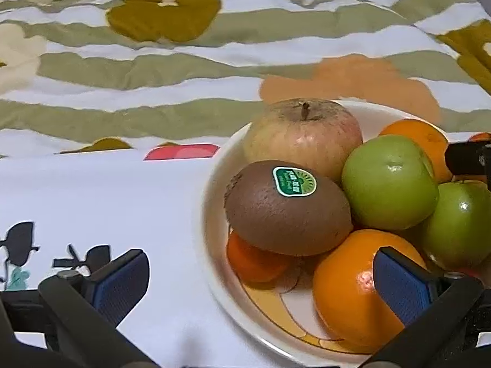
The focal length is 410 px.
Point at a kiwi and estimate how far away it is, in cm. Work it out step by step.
Position in the image: (283, 207)
Edge pixels: (225, 193), (352, 225)
Span in pixels = sqrt((352 - 225)^2 + (225 - 193)^2) = 131 px
True span: about 6.4 cm
Distance from the camera = focal length * true span / span in pixels = 410 * 6.4 / 131 = 20.0 cm
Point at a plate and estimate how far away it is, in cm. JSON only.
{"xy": [277, 314], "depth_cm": 21.7}
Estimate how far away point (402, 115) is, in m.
0.291
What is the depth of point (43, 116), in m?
0.623
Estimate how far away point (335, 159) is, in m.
0.225
